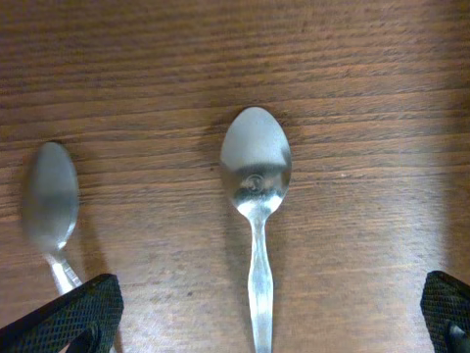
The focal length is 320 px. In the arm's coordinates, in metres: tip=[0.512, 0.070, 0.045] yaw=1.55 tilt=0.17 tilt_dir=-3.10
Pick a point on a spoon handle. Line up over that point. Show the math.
Spoon handle: at (260, 279)
Where the gripper would land: (273, 221)
Gap right in the image ≈ -0.005 m
Gap up in the image ≈ -0.026 m
Image right, in the arm's axes = (cos(yaw), sin(yaw)) = (cos(1.55), sin(1.55)) = (0.021, 1.000)
Image up, in the arm's axes = (-sin(yaw), cos(yaw)) = (-1.000, 0.021)
Move = gap right × image right + gap up × image up = -0.005 × (0.021, 1.000) + (-0.026) × (-1.000, 0.021) = (0.026, -0.006) m
Goal = tip + move = (0.512, 0.070) + (0.026, -0.006) = (0.538, 0.064) m
Distance to move = √(0.026² + (-0.006)²) = 0.027 m
Lined up to begin with (within 0.02 m)? 0.027 ≥ 0.02, so no
